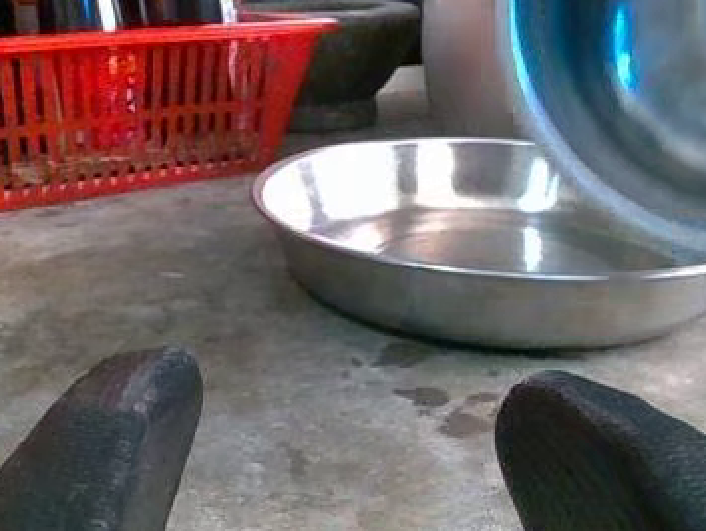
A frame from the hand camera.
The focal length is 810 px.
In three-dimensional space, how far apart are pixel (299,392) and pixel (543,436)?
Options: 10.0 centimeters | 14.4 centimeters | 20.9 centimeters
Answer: 14.4 centimeters
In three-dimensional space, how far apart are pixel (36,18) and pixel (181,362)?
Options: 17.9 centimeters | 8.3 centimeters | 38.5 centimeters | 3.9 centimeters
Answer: 38.5 centimeters
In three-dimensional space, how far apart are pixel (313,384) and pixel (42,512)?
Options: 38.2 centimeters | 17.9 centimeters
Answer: 17.9 centimeters
